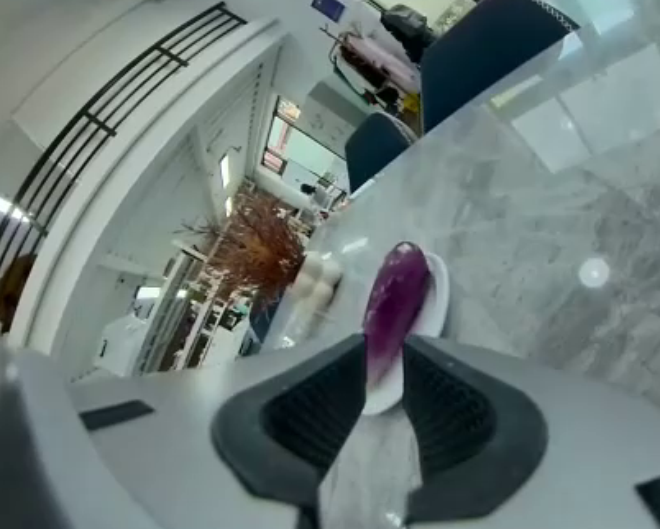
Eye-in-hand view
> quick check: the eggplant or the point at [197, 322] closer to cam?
the eggplant
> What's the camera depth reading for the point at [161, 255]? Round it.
approx. 14 feet
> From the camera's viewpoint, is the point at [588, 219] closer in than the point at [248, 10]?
yes
